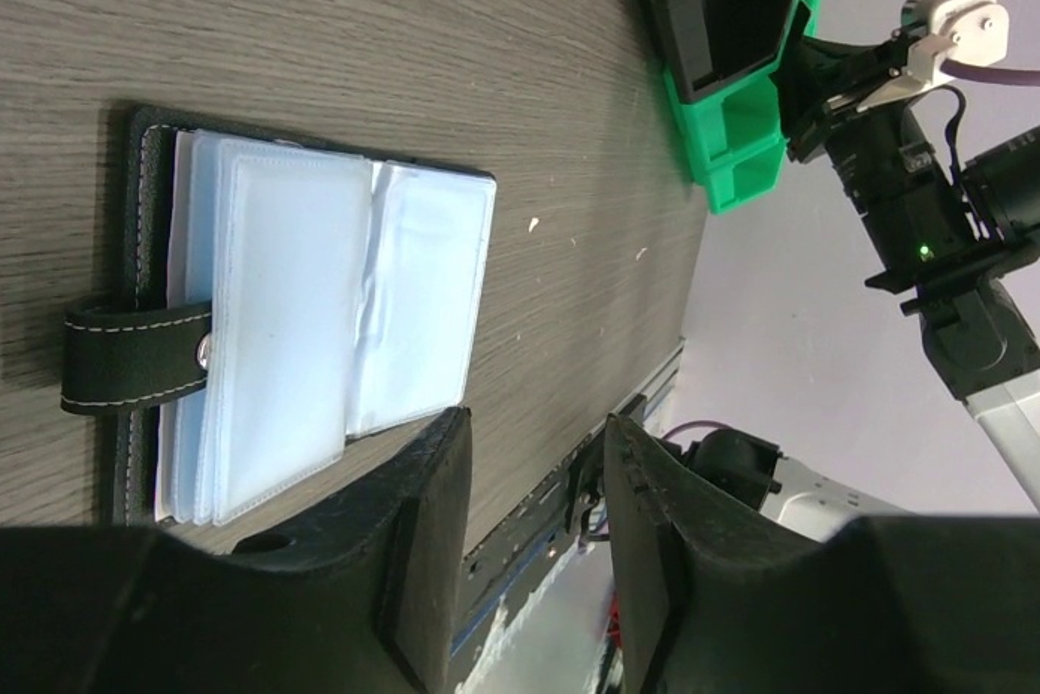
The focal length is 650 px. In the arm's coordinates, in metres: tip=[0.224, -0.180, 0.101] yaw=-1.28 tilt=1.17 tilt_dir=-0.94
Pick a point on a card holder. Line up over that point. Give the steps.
Card holder: pixel (327, 326)
Where the gripper would land: (292, 347)
Error right in the image ≈ 0.016 m
Error up in the image ≈ -0.002 m
Image right, in the arm's axes = (cos(yaw), sin(yaw)) = (cos(-1.28), sin(-1.28)) = (0.287, -0.958)
Image up, in the arm's axes = (-sin(yaw), cos(yaw)) = (0.958, 0.287)
Move = error right × image right + error up × image up = 0.016 × (0.287, -0.958) + (-0.002) × (0.958, 0.287) = (0.003, -0.016) m
Goal = tip + move = (0.224, -0.180) + (0.003, -0.016) = (0.227, -0.196) m
Distance to move = √(0.003² + (-0.016)²) = 0.016 m
Lined up before moving (within 0.02 m)? 0.016 < 0.02, so yes
